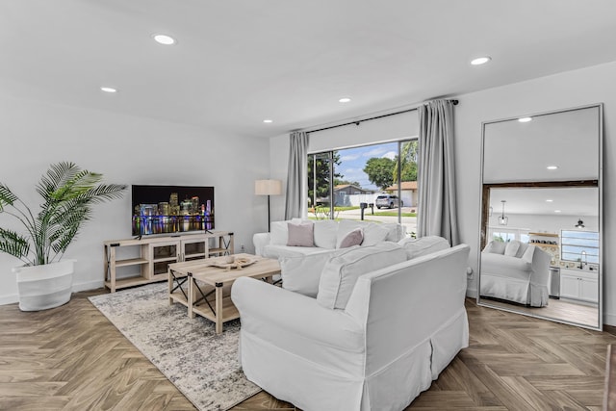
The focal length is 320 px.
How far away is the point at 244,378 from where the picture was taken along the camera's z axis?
2.18 metres

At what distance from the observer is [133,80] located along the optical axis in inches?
130

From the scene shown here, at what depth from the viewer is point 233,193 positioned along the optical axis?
5.97 meters

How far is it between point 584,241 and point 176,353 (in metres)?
3.82

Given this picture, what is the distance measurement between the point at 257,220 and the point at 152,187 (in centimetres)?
216

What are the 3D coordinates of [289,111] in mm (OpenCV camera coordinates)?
(-266, -1336, 4543)

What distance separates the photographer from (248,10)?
2.08 metres

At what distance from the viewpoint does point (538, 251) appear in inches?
130

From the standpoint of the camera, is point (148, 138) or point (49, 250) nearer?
point (49, 250)

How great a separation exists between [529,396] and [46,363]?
3.38 meters

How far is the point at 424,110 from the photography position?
410 cm

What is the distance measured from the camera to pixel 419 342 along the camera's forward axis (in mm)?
1979

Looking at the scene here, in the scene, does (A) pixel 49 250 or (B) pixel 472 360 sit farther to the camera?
(A) pixel 49 250

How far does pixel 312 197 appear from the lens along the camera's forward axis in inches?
234

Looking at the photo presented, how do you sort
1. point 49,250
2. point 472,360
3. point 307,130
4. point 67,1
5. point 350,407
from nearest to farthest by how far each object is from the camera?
point 350,407 → point 67,1 → point 472,360 → point 49,250 → point 307,130

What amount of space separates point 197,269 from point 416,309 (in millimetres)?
2263

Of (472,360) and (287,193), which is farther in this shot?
(287,193)

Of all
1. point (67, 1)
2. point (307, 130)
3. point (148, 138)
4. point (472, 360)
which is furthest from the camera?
point (307, 130)

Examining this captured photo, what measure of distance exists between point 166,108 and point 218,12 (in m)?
2.55

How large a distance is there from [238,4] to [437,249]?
2160mm

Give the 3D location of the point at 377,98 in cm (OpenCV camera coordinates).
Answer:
(87, -133, 399)

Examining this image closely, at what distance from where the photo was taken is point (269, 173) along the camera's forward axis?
6.57 metres

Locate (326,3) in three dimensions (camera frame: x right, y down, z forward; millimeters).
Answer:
(118, -1272, 2018)
